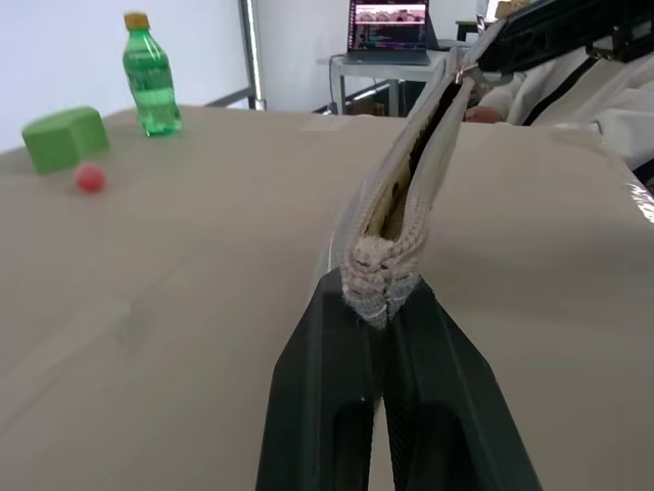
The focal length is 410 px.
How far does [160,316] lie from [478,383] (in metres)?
0.251

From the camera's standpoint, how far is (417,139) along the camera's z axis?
0.317 ft

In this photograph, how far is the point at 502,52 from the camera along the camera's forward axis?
0.178 meters

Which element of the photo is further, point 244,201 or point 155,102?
point 155,102

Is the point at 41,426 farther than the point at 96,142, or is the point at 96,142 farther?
the point at 96,142

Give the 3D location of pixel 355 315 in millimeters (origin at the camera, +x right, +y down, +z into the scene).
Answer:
(5, 12, 69)

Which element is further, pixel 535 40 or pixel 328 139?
pixel 328 139

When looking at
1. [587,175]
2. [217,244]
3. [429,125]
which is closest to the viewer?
[429,125]

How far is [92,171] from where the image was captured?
435mm

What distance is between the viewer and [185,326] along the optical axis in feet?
0.864

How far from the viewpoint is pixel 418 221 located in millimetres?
75

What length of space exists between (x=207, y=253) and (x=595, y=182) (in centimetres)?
40.2

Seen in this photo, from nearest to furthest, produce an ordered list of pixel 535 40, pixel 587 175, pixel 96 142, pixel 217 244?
pixel 535 40 < pixel 217 244 < pixel 587 175 < pixel 96 142

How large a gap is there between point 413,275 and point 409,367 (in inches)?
0.66

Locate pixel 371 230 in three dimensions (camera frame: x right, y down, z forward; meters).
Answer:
(0.009, -0.003, 0.077)

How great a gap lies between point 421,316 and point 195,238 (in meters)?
0.314

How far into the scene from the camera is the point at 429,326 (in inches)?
2.64

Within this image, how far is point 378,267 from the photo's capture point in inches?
2.75

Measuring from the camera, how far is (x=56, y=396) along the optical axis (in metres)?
0.222

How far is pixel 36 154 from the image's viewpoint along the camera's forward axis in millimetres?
482

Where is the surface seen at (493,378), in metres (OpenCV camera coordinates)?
(0.026, 0.021, 0.063)

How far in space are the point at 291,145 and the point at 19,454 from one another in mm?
442

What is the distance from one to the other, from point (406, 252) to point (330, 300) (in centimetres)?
1.6
